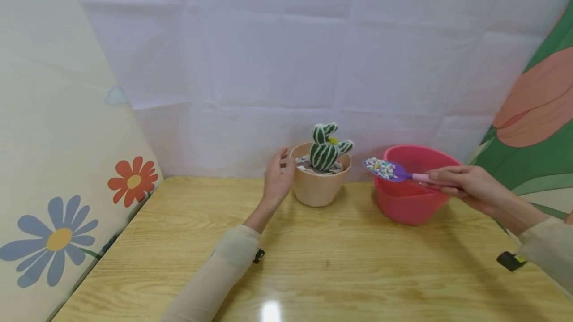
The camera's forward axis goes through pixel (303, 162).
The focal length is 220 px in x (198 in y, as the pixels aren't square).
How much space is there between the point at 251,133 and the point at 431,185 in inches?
18.87

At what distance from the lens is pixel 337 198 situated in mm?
682

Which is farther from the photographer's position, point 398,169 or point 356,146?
point 356,146

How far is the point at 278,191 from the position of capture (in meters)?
0.477

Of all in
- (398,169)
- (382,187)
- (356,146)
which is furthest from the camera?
(356,146)

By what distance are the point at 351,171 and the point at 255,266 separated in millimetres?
425

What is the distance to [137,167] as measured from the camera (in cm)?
57.4

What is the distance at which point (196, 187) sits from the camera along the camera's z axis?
0.666m

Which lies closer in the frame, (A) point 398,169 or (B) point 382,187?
(A) point 398,169

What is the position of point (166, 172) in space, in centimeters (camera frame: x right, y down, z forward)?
(-42.7, 3.6, 67.8)

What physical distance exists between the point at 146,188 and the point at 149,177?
34 mm

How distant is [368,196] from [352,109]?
0.310m

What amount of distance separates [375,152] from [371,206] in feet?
0.623

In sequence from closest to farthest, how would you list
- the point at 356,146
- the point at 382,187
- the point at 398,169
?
the point at 398,169 < the point at 382,187 < the point at 356,146

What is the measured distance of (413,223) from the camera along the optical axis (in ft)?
2.000

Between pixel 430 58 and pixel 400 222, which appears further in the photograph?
pixel 400 222

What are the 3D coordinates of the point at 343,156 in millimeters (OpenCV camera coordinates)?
(122, -17, 661)

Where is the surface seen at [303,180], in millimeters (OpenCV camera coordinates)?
(0, 56, 570)

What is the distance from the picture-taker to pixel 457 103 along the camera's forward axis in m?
0.603

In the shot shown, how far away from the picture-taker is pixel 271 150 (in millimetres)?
661

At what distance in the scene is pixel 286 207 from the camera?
0.632 m

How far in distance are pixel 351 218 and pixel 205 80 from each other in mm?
558

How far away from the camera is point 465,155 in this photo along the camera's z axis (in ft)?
2.385
